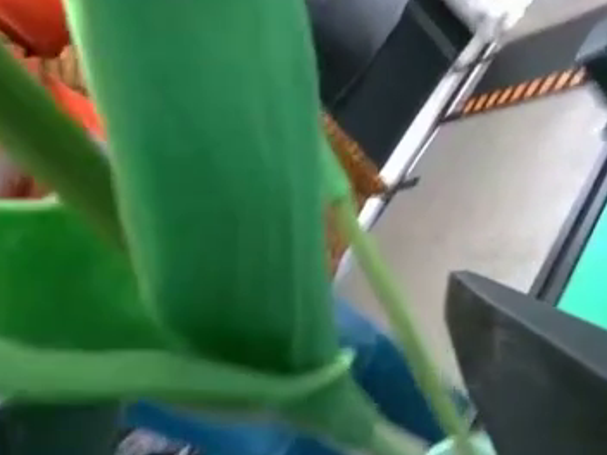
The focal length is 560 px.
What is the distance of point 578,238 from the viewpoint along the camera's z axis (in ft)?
1.192

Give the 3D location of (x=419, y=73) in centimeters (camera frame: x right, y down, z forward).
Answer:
(62.3, -84.2, 307.3)

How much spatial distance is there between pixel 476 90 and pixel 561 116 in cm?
77.6

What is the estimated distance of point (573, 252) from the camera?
35.8cm

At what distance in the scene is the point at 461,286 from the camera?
0.102 metres

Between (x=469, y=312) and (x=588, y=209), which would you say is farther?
(x=588, y=209)

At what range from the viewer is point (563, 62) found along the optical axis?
2.545m

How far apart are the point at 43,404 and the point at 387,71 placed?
9.894ft

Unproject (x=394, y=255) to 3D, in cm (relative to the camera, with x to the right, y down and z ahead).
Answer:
(36.9, 11.6, 239.3)

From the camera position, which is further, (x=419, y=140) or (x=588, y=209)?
(x=419, y=140)

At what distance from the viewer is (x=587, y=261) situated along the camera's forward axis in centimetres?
34.4

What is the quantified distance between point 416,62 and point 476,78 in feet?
1.112

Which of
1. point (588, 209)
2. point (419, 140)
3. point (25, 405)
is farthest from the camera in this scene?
point (419, 140)

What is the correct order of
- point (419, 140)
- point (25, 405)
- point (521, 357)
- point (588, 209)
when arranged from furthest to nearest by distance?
1. point (419, 140)
2. point (588, 209)
3. point (521, 357)
4. point (25, 405)

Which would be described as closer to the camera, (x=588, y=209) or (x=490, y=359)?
(x=490, y=359)

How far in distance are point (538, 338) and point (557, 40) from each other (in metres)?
3.048

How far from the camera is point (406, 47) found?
3019 millimetres

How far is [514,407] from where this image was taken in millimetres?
88

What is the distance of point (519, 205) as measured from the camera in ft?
6.752

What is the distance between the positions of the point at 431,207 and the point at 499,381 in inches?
95.90

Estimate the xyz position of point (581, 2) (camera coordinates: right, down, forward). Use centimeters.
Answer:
(137.1, -111.9, 284.7)

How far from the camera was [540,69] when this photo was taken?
2.659m
